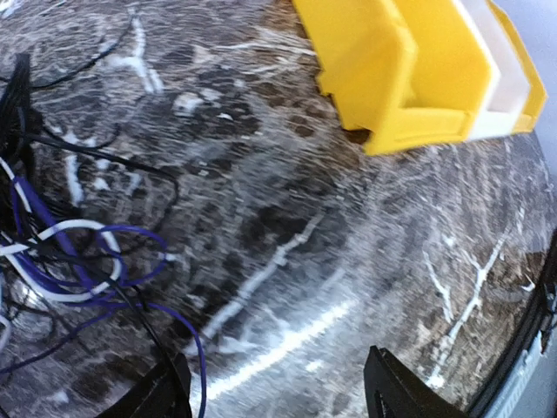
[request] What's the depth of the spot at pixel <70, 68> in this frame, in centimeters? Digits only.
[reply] 12.7
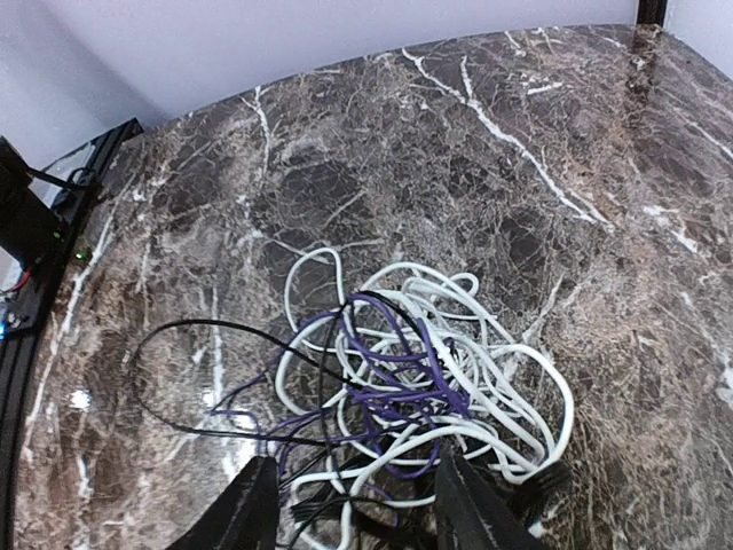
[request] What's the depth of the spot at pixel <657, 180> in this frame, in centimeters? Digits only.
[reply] 20.5
